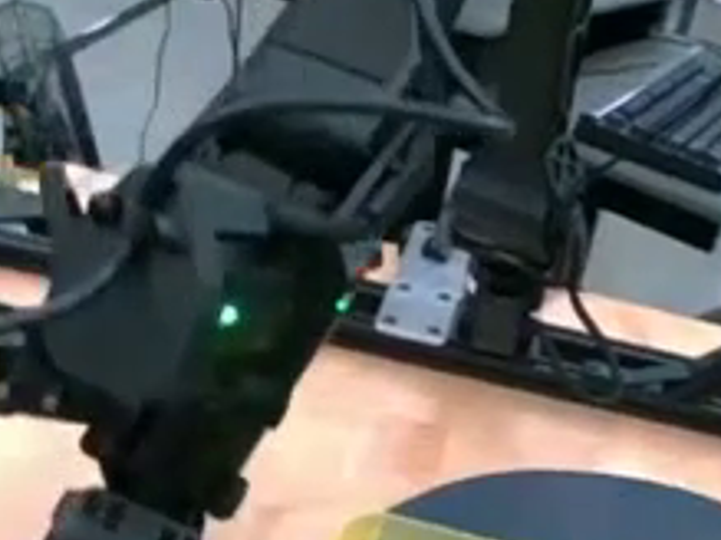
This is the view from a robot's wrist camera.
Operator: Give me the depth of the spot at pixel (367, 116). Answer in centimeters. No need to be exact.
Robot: approx. 41cm
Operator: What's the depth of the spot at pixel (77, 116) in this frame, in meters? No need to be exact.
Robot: approx. 2.25m
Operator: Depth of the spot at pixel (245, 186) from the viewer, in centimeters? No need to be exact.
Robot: approx. 39cm
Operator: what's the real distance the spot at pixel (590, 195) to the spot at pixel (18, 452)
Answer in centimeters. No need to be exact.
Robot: approx. 61cm
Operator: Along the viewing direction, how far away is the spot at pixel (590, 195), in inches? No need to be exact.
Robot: approx. 41in
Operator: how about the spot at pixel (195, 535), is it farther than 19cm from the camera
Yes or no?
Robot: yes
